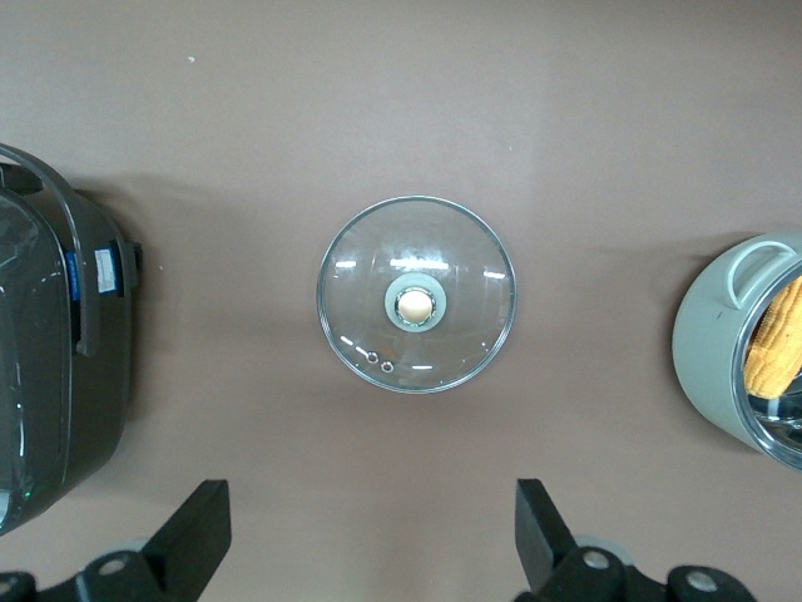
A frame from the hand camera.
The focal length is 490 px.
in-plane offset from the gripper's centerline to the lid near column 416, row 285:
right 23 mm and up 52 mm
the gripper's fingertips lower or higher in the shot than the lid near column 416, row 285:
lower
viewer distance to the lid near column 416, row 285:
552 mm
